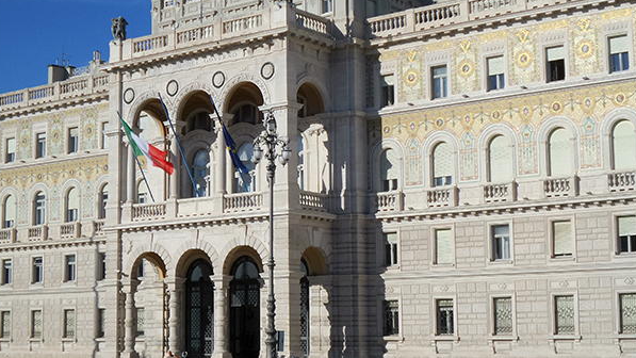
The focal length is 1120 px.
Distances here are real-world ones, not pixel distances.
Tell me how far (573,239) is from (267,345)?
13582 millimetres

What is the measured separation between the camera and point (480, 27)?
49252 millimetres

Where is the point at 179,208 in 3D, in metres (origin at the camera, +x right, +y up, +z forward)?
(-6.56, -1.39, 52.83)

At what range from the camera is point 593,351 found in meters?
45.0

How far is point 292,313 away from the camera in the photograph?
49.0 m

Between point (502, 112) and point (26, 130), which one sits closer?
point (502, 112)

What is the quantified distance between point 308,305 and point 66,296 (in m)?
19.7

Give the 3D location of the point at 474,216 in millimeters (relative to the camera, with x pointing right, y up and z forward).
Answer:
(6785, -1637, 48690)

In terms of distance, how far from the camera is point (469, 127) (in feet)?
163

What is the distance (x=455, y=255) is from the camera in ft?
161

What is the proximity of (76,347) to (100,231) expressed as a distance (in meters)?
6.86

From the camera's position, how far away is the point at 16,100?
70.3 m

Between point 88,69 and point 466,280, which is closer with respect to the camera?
point 466,280

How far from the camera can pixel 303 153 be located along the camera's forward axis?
175 feet

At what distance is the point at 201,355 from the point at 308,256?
786cm

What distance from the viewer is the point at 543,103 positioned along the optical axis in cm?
4760

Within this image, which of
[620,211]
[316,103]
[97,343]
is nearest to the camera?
[620,211]

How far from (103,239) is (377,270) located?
19.6 m

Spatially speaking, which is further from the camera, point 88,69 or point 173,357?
point 88,69

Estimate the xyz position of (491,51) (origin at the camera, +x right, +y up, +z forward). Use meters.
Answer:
(7.61, 5.58, 49.10)

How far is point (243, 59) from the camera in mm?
51736

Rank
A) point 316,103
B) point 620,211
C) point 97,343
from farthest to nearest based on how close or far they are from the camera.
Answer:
point 97,343 → point 316,103 → point 620,211

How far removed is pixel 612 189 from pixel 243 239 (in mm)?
16098
